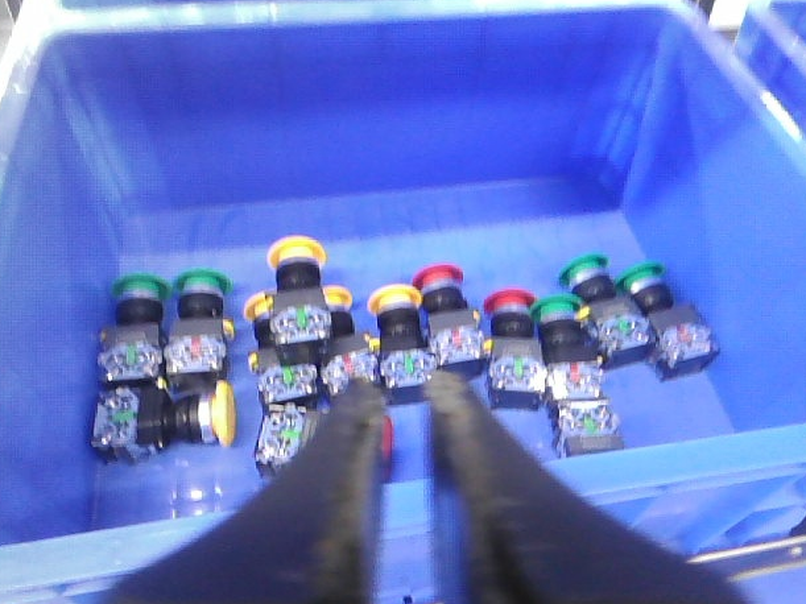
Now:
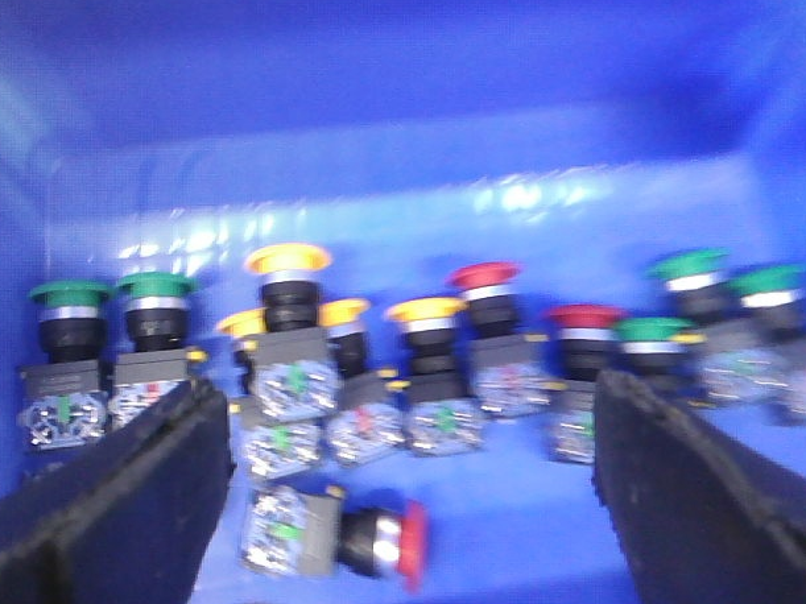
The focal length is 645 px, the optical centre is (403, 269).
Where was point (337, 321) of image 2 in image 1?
[331, 301]
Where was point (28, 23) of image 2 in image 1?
[141, 104]
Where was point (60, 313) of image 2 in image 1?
[132, 294]
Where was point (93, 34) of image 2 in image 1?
[179, 114]
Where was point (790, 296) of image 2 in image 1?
[653, 282]
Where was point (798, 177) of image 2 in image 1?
[653, 209]
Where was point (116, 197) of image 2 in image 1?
[174, 239]
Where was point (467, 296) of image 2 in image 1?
[426, 289]
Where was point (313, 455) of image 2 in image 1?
[311, 388]
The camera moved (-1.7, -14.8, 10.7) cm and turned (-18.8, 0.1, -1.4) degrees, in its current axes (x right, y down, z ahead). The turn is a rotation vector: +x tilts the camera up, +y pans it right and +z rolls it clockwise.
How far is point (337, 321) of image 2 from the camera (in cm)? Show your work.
Match in image 1: (331, 301)
Lens distortion: small
With the camera's turn undone = (331, 301) rotated by (18.8, -0.1, 1.4) degrees = (329, 83)
Shift in y = 83 − 321 = -238 px
Pixels from centre = 83 − 269 = -186 px
Depth = (focal length × move down − pixels from centre × move ahead) ÷ shift = (645 × (-14.8) − (-186) × 10.7) ÷ (-238) = (-9546 − (-1990.2)) ÷ (-238) = -7555.8 ÷ (-238) = 31.7 cm
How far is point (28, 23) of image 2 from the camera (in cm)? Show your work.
Match in image 1: (141, 104)
Lens distortion: small
With the camera's turn undone = (141, 104) rotated by (18.8, -0.1, 1.4) degrees = (105, -161)
Shift in y = -161 − 23 = -184 px
Pixels from centre = -161 − 269 = -430 px
Depth = (focal length × move down − pixels from centre × move ahead) ÷ shift = (645 × (-14.8) − (-430) × 10.7) ÷ (-184) = (-9546 − (-4601)) ÷ (-184) = -4945 ÷ (-184) = 26.9 cm
